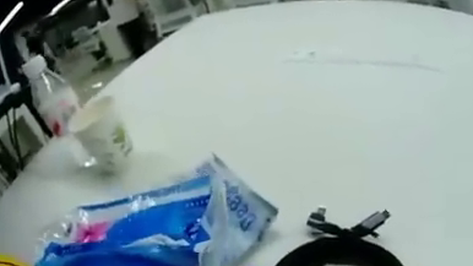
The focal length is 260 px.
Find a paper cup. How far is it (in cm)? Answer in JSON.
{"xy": [97, 126], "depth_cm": 27.4}
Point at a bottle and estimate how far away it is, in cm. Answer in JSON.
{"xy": [56, 99], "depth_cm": 29.3}
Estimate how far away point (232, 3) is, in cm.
211.4
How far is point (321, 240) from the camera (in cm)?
16.7
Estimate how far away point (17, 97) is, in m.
0.436
